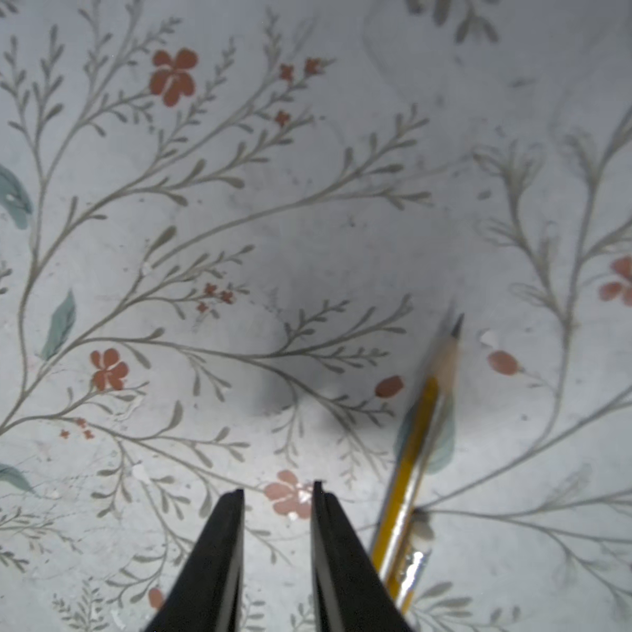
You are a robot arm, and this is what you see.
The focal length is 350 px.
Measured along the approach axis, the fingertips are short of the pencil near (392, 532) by 0.7 cm.
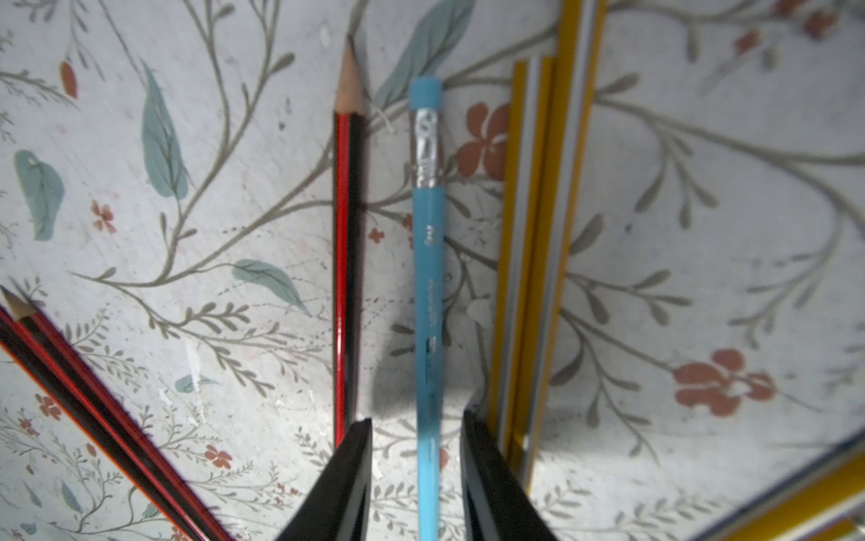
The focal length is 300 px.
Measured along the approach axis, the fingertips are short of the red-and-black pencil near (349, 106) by 1.4 cm.
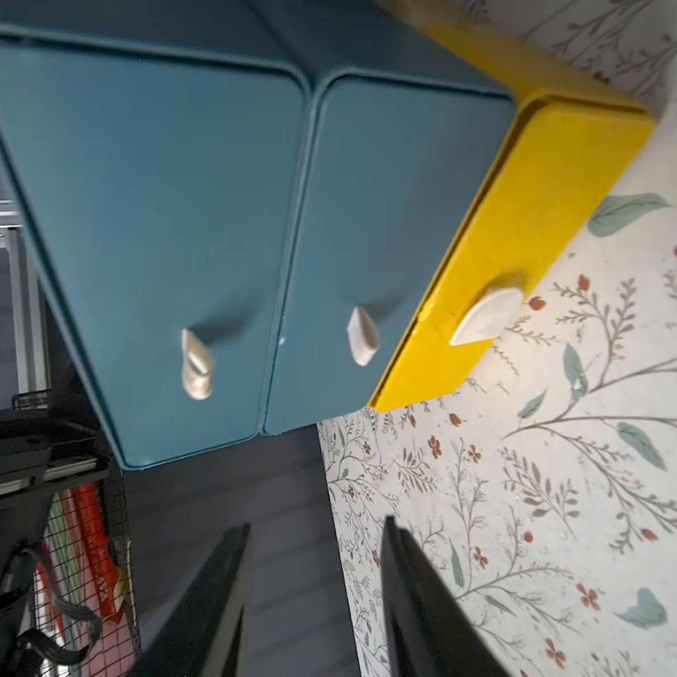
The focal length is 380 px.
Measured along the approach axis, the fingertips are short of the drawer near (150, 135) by 4.1 cm.
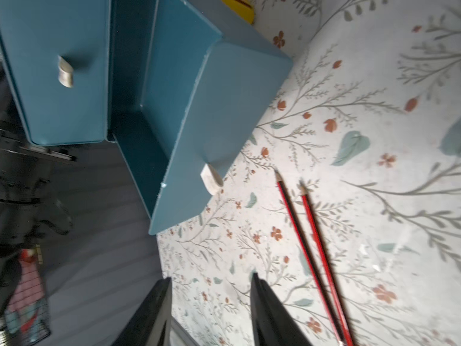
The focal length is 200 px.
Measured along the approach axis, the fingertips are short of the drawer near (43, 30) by 12.4 cm.
